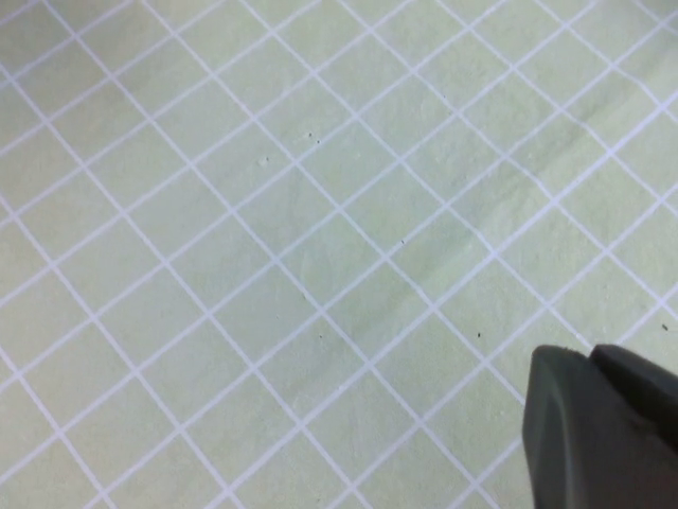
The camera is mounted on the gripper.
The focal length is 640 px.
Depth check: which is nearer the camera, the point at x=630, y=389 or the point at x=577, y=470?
the point at x=577, y=470
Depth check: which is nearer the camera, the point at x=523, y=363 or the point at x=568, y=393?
the point at x=568, y=393
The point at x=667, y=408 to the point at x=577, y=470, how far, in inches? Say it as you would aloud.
one inch
